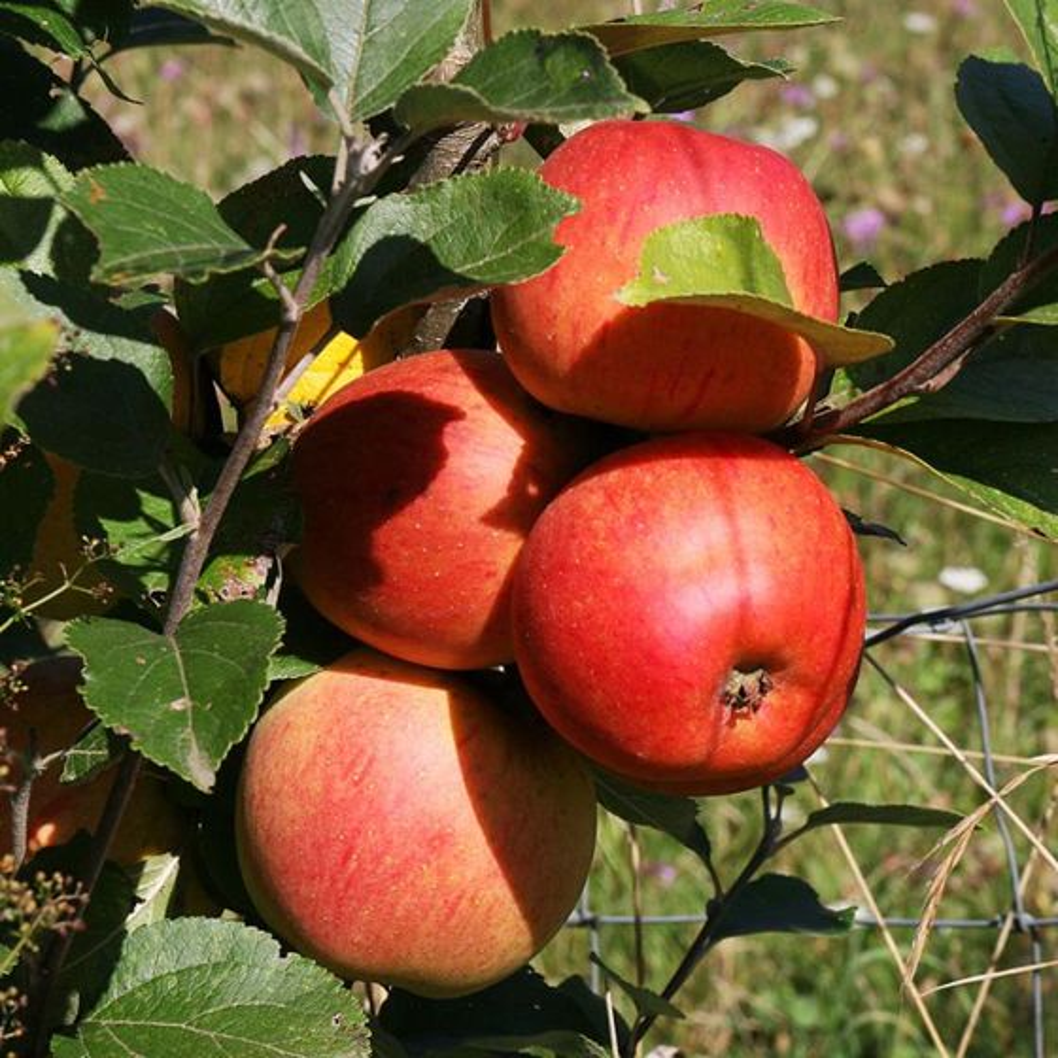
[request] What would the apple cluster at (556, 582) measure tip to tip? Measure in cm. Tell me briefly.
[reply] Taking its longest dimension, the apple cluster at (556, 582) measures about 19.2cm.
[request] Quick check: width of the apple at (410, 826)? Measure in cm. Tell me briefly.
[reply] A gripper closing on the apple at (410, 826) needs an opening of about 7.7cm.
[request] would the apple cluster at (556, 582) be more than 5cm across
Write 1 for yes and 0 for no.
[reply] 1
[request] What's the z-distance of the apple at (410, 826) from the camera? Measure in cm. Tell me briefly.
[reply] The apple at (410, 826) is at a depth of 57.7cm.
